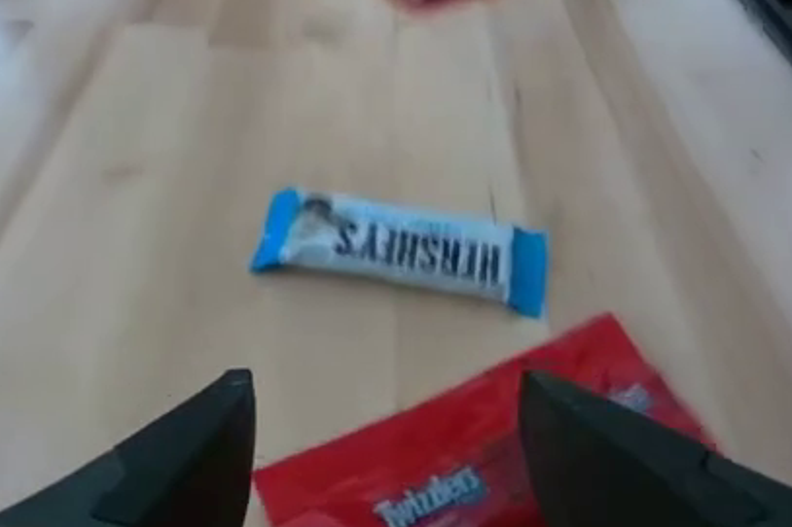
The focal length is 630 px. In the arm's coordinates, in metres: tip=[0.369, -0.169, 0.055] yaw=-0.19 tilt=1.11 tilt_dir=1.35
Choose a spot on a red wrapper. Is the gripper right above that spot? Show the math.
Red wrapper: pixel (401, 512)
Going straight down, the gripper lands at: (364, 511)
Error right in the image: about 0.009 m
Error up in the image: about 0.000 m
Image right, in the arm's axes = (cos(yaw), sin(yaw)) = (cos(-0.19), sin(-0.19)) = (0.982, -0.189)
Image up, in the arm's axes = (-sin(yaw), cos(yaw)) = (0.189, 0.982)
Move = error right * image right + error up * image up = 0.009 * (0.982, -0.189) + 0.000 * (0.189, 0.982) = (0.009, -0.002) m
Target = tip + move = (0.369, -0.169) + (0.009, -0.002) = (0.378, -0.171) m
Length of the move = sqrt(0.009^2 + (-0.002)^2) = 0.009 m
Lined up (within 0.02 m)? 0.009 < 0.02, so yes
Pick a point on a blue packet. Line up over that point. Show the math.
Blue packet: pixel (333, 232)
Going straight down, the gripper lands at: (364, 511)
Error right in the image: about -0.008 m
Error up in the image: about 0.087 m
Image right, in the arm's axes = (cos(yaw), sin(yaw)) = (cos(-0.19), sin(-0.19)) = (0.982, -0.189)
Image up, in the arm's axes = (-sin(yaw), cos(yaw)) = (0.189, 0.982)
Move = error right * image right + error up * image up = -0.008 * (0.982, -0.189) + 0.087 * (0.189, 0.982) = (0.009, 0.087) m
Target = tip + move = (0.369, -0.169) + (0.009, 0.087) = (0.378, -0.082) m
Length of the move = sqrt(0.009^2 + 0.087^2) = 0.087 m
Lined up to begin with (within 0.02 m)? 0.087 >= 0.02, so no
